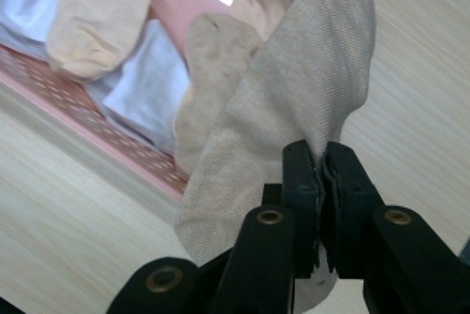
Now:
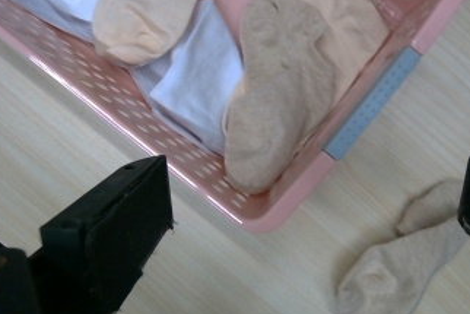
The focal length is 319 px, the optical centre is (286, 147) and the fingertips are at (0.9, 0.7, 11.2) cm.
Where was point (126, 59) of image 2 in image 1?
[79, 73]
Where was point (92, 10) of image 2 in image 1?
[46, 32]
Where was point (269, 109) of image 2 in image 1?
[212, 111]
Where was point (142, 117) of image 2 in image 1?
[97, 122]
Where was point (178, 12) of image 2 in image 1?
[128, 31]
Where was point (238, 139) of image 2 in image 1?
[186, 138]
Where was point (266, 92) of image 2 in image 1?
[210, 97]
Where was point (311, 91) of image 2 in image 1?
[249, 94]
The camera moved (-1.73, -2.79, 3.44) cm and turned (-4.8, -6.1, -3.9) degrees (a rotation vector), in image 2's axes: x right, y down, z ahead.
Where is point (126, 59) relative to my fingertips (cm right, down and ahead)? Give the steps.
Same point in image 1: (79, 73)
Lens distortion: small
Without the rotation = (79, 73) rotated by (4.8, 6.1, 3.9) degrees = (126, 37)
Shift in y = 37 - 59 = -22 px
Pixels from centre = 37 - 147 = -110 px
Depth = (focal length * move down - pixels from centre * move ahead) / shift = (319 * (-2.79) - (-110) * 3.44) / (-22) = (-890.01 - (-378.4)) / (-22) = -511.61 / (-22) = 23.3 cm
Right of the camera ~ -11.9 cm
Down from the camera ~ -6.5 cm
From the fingertips = (right, down, depth) - fingertips = (-11.9, -6.5, 23.3) - (0.9, 0.7, 11.2) = (-12.8, -7.2, 12.1) cm
Is that point where the fingertips would close? no
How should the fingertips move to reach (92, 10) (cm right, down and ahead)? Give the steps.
Same point in image 1: (46, 32)
Lens distortion: small
Without the rotation = (46, 32) rotated by (4.8, 6.1, 3.9) degrees = (97, -5)
Shift in y = -5 - 10 = -15 px
Pixels from centre = -5 - 147 = -152 px
Depth = (focal length * move down - pixels from centre * move ahead) / shift = (319 * (-2.79) - (-152) * 3.44) / (-15) = (-890.01 - (-522.88)) / (-15) = -367.13 / (-15) = 24.5 cm
Right of the camera ~ -15.1 cm
Down from the camera ~ -10.6 cm
From the fingertips = (right, down, depth) - fingertips = (-15.1, -10.6, 24.5) - (0.9, 0.7, 11.2) = (-16.0, -11.3, 13.3) cm
Is that point where the fingertips would close? no
